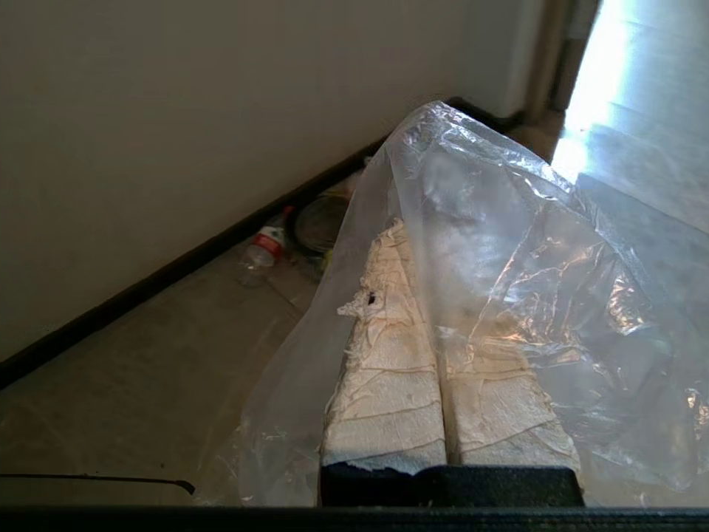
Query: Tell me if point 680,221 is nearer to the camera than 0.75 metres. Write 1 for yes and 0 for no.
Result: 0
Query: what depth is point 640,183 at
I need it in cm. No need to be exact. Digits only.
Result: 114
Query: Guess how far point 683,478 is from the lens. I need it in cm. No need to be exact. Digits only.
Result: 67
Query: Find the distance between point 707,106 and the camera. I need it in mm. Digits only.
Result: 1356
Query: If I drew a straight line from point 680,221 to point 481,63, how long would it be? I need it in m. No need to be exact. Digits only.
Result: 0.66
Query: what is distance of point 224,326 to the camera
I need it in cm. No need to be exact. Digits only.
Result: 93
